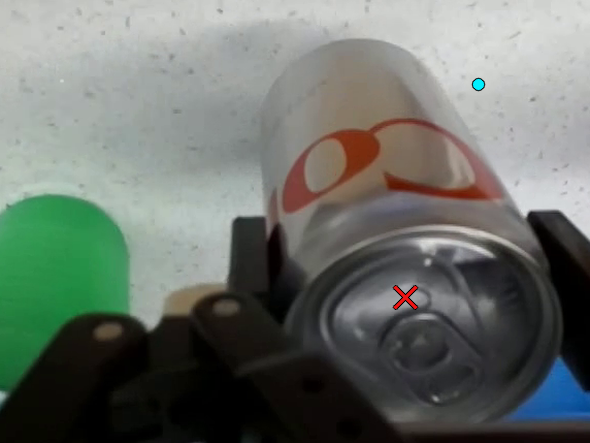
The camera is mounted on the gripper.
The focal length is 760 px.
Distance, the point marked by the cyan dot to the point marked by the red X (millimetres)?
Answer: around 161 millimeters
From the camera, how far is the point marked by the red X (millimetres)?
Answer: around 146 millimeters
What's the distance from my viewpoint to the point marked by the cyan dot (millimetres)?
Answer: around 284 millimeters
